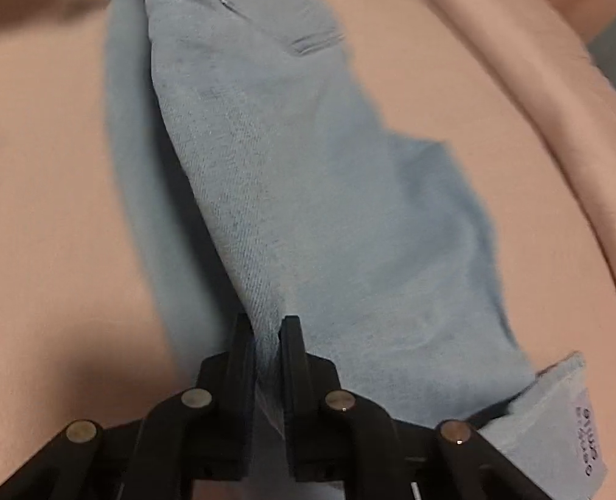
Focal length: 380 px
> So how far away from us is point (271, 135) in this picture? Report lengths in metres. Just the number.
0.191
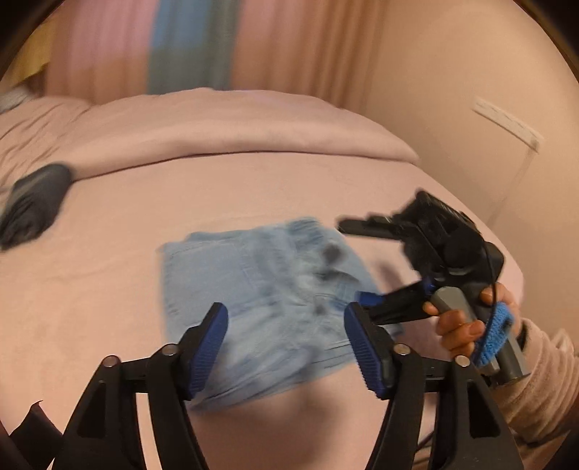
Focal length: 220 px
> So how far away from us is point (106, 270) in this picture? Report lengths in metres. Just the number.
0.220
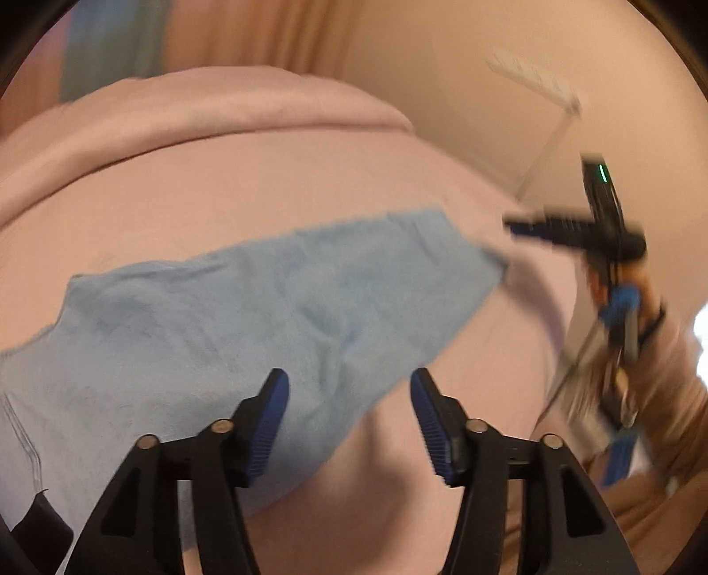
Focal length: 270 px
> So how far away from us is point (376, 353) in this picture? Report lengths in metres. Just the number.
0.203
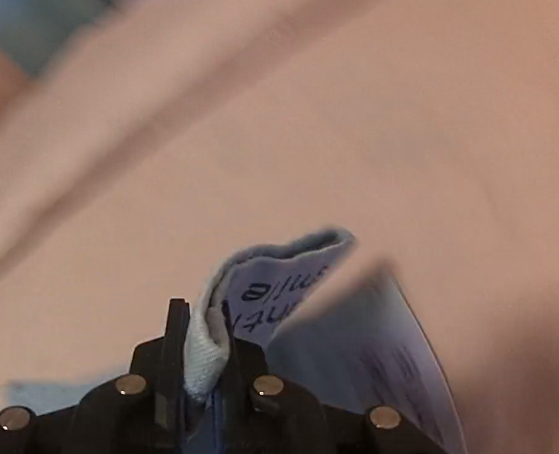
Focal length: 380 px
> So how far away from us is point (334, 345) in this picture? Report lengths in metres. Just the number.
0.239
